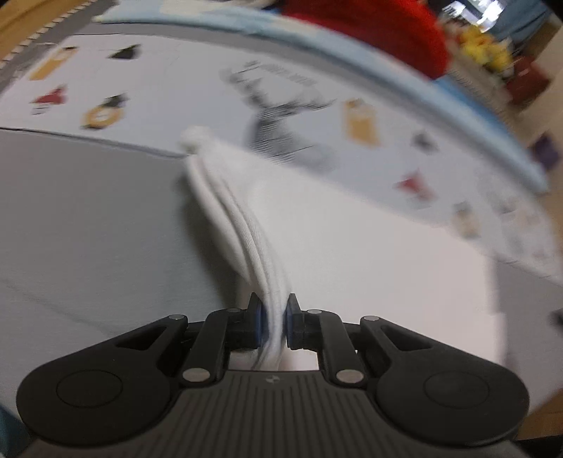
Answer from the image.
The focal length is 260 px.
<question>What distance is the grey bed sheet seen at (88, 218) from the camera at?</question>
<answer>approximately 22.4 centimetres</answer>
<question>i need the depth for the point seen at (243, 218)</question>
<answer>approximately 17.9 centimetres</answer>
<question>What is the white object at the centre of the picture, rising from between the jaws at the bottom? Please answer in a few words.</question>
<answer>A piece of white cloth</answer>
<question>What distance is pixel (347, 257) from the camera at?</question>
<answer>approximately 29.2 centimetres</answer>
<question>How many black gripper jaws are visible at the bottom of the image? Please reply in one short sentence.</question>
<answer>Two black gripper jaws are visible.</answer>
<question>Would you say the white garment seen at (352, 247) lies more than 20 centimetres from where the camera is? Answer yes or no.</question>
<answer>yes</answer>
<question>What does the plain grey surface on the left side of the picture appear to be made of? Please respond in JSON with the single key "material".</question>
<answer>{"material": "fabric"}</answer>
